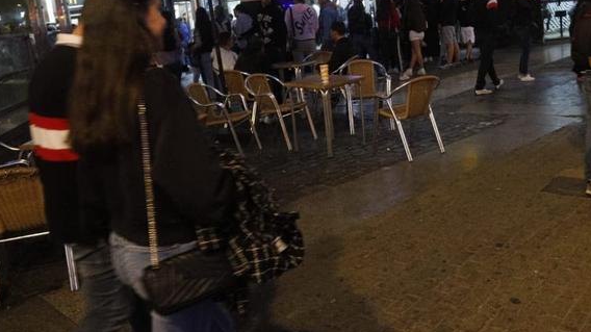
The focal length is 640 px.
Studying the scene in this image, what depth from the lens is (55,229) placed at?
111 inches

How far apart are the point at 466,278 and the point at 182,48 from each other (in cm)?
1114

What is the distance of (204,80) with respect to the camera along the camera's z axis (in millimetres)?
12802

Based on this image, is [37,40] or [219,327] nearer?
[219,327]

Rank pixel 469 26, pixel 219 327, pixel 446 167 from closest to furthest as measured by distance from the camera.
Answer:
pixel 219 327 < pixel 446 167 < pixel 469 26

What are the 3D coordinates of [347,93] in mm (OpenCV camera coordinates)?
(685, -949, 8244)

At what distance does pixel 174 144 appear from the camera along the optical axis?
208 cm

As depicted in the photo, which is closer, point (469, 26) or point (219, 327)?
point (219, 327)

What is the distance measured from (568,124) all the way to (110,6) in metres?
6.62

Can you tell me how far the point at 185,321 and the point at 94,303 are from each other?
665 millimetres

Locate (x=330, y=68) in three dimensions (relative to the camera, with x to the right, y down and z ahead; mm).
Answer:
(532, -1441, 9342)

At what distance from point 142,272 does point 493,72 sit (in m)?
8.87

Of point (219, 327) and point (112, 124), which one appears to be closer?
point (112, 124)

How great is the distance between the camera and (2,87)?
804 centimetres

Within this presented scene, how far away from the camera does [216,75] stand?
11009mm

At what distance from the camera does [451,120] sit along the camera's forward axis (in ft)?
28.1

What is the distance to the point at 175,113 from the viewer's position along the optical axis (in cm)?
210

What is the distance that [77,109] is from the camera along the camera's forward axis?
2.17 meters

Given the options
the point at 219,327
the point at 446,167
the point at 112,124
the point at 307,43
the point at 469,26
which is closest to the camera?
the point at 112,124

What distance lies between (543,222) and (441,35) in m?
11.3

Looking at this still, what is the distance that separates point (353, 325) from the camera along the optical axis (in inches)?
144

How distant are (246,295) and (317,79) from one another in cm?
541

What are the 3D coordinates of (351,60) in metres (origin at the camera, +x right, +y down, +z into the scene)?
(0.77, -1.43, 8.58)
